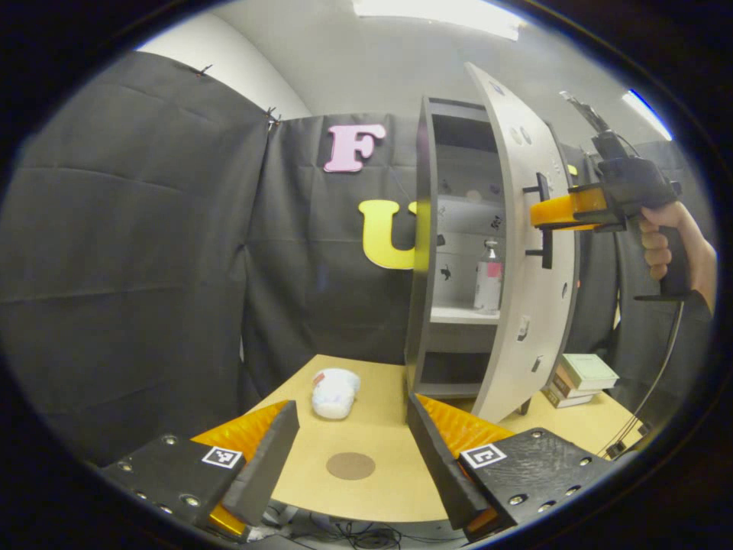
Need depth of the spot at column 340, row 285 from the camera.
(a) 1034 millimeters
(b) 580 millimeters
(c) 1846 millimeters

a

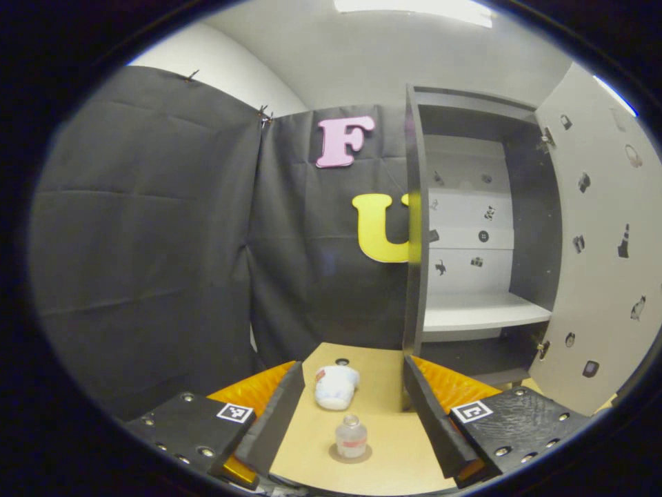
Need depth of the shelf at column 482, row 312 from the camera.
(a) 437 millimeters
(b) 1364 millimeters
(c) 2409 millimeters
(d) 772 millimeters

a

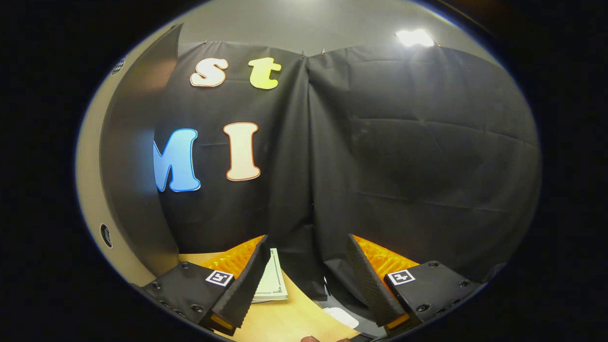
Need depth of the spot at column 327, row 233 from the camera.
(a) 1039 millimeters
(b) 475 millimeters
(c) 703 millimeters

c

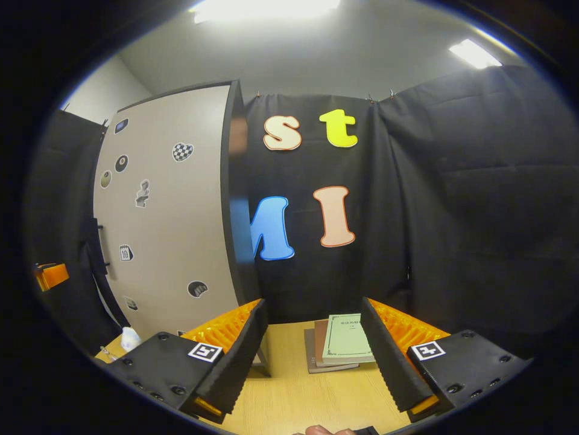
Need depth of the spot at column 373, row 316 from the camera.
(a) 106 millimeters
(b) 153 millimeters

a

